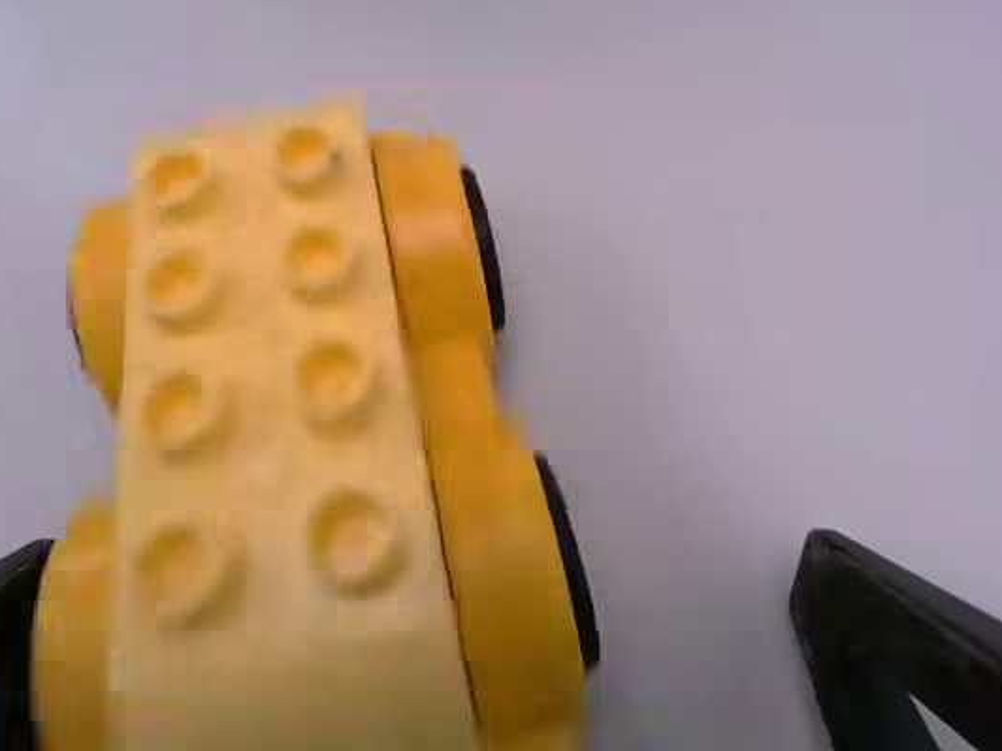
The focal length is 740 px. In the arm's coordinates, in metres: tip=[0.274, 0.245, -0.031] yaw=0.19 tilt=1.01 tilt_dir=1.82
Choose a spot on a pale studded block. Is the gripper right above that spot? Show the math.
Pale studded block: at (255, 488)
Going straight down, the gripper lands at: (435, 578)
Offset right in the image ≈ -0.015 m
Offset up in the image ≈ 0.003 m
Image right, in the arm's axes = (cos(yaw), sin(yaw)) = (cos(0.19), sin(0.19)) = (0.982, 0.189)
Image up, in the arm's axes = (-sin(yaw), cos(yaw)) = (-0.189, 0.982)
Move = offset right × image right + offset up × image up = -0.015 × (0.982, 0.189) + 0.003 × (-0.189, 0.982) = (-0.015, 0.000) m
Target = tip + move = (0.274, 0.245) + (-0.015, 0.000) = (0.259, 0.245) m
Distance to move = √((-0.015)² + 0.000²) = 0.015 m
Lined up (within 0.02 m)? 0.015 < 0.02, so yes
